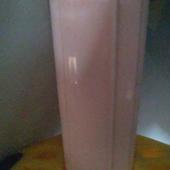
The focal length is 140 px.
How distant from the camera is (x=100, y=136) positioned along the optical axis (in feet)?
0.172

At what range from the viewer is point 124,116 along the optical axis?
0.052 m

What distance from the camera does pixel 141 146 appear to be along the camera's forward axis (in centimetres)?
6.6

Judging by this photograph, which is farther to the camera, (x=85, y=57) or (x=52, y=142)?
(x=52, y=142)

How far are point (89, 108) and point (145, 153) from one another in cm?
3.5

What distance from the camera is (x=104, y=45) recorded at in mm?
46

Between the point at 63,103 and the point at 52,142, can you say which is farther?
the point at 52,142

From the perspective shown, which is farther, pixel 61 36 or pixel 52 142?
pixel 52 142

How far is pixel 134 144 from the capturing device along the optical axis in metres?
0.059

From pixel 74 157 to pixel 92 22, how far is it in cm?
5.2

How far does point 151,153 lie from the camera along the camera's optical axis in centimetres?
5.9

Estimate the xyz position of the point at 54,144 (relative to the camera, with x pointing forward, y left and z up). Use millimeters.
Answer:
(73, 16, -30)

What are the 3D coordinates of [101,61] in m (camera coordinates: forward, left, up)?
(0.047, -0.006, 0.008)

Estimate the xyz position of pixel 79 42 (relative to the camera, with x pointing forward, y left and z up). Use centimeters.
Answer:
(4.6, 0.2, 1.4)

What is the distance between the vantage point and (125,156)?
2.23 inches

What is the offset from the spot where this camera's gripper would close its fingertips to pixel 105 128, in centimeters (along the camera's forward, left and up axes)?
(-4.1, 0.1, 1.9)

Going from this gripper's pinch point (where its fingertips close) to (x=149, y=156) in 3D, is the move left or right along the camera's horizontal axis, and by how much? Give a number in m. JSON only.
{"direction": "right", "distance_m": 0.019}

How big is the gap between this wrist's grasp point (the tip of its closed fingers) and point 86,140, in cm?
4.2

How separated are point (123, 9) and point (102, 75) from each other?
0.073ft

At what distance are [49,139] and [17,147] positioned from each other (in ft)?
0.052

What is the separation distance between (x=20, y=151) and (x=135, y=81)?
0.061 m

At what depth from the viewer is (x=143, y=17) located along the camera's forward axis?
4.7 cm

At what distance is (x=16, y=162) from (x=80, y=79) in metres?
0.044

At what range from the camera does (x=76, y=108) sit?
5.1 cm
